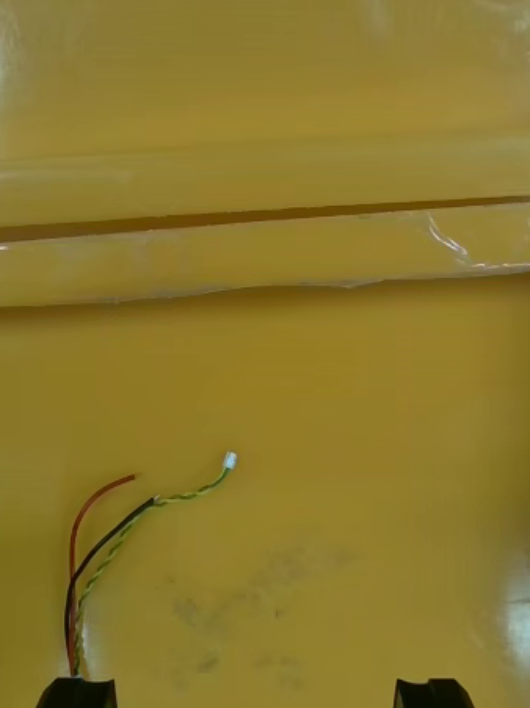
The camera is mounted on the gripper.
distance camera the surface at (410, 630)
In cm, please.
24.6 cm

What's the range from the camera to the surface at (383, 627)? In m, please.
0.246 m

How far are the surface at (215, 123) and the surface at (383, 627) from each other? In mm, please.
201 mm

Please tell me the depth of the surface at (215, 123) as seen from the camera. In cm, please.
20.4 cm

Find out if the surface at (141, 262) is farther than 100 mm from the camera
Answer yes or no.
yes

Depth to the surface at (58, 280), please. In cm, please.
15.0 cm

